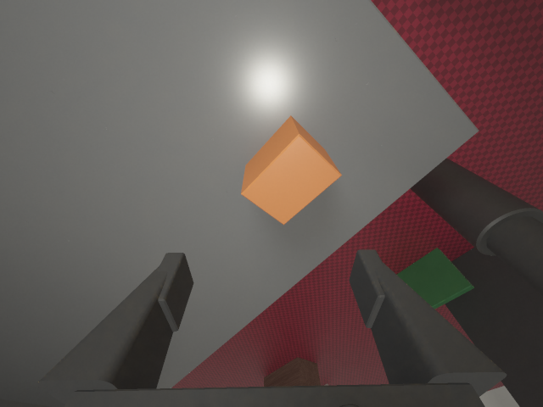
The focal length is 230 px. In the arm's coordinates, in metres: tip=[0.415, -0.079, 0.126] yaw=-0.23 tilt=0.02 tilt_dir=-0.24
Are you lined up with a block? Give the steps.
Block: at (288, 172)
Going straight down, the gripper lands at: (266, 137)
Offset right in the image ≈ 0.018 m
Offset up in the image ≈ -0.011 m
Image right, in the arm's axes = (cos(yaw), sin(yaw)) = (cos(-0.23), sin(-0.23)) = (0.974, -0.228)
Image up, in the arm's axes = (-sin(yaw), cos(yaw)) = (0.228, 0.974)
Move = offset right × image right + offset up × image up = 0.018 × (0.974, -0.228) + (-0.011) × (0.228, 0.974) = (0.015, -0.015) m
Goal = tip + move = (0.415, -0.079) + (0.015, -0.015) = (0.430, -0.094) m
Length of the move = √(0.015² + (-0.015)²) = 0.021 m
Lined up (within 0.02 m)? 0.021 ≥ 0.02, so no
